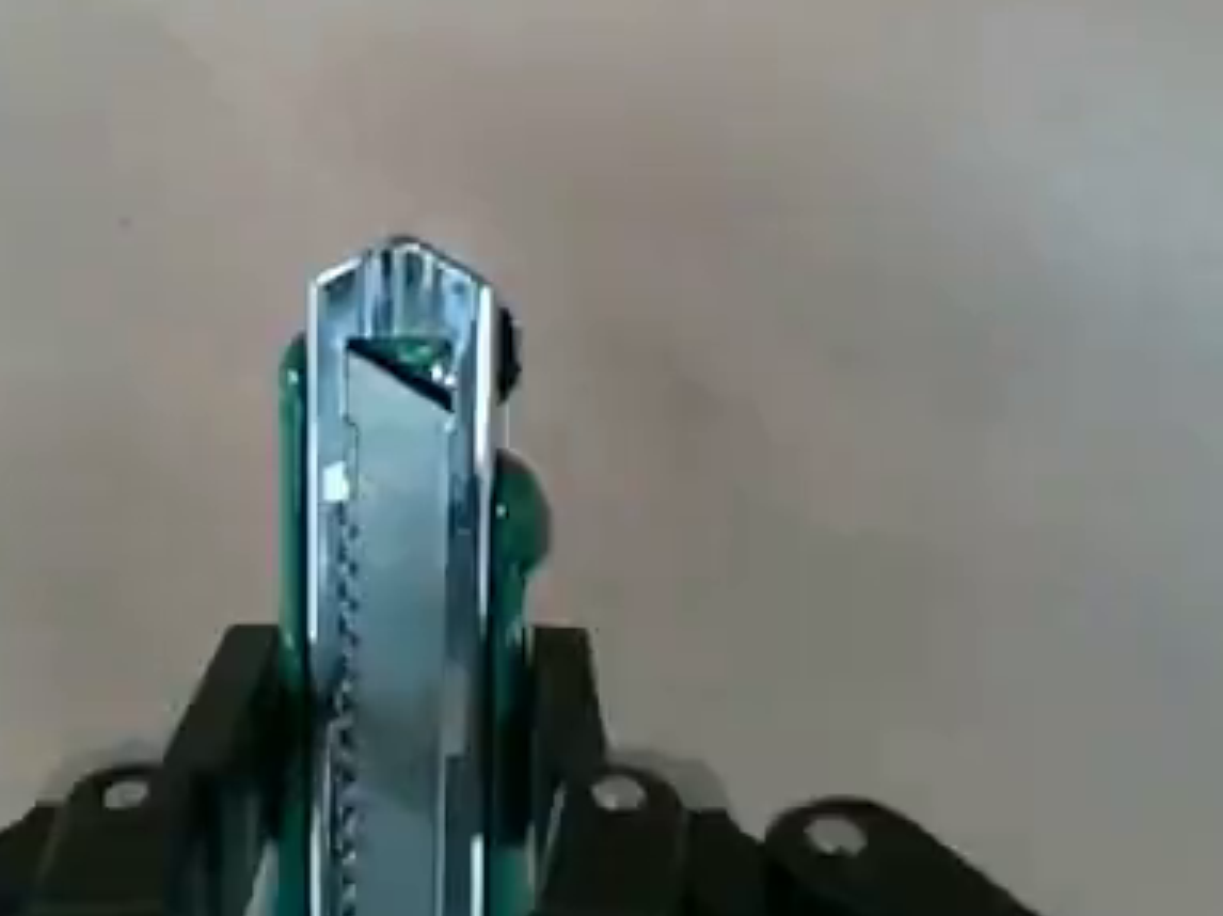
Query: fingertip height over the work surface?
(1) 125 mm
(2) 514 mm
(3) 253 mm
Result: 1
